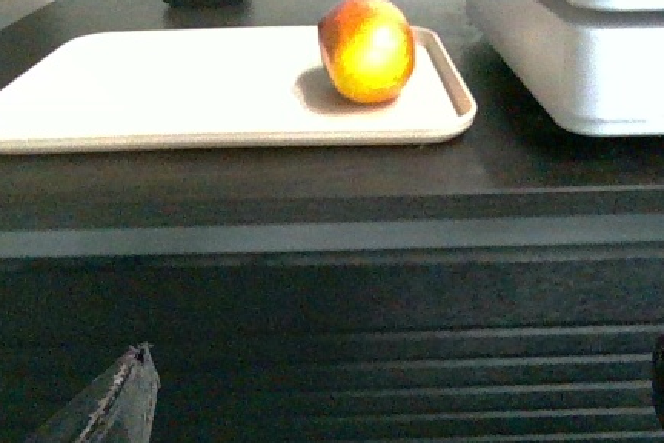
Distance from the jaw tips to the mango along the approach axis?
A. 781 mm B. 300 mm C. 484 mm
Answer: B
